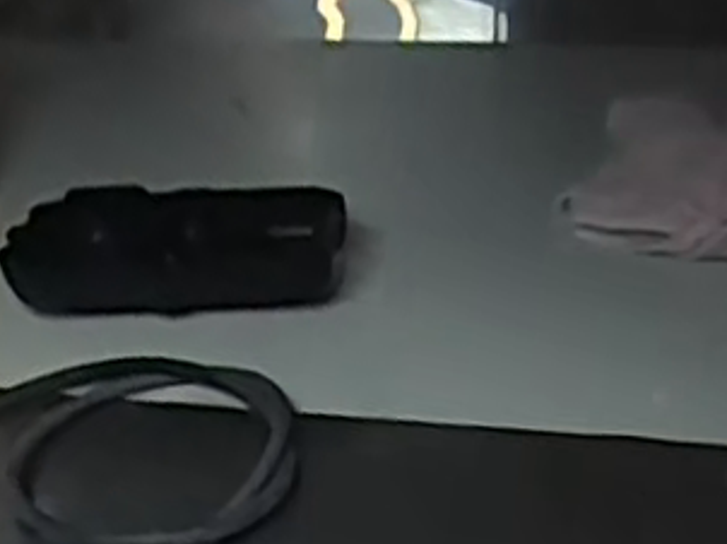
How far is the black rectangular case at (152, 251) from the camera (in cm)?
46.6
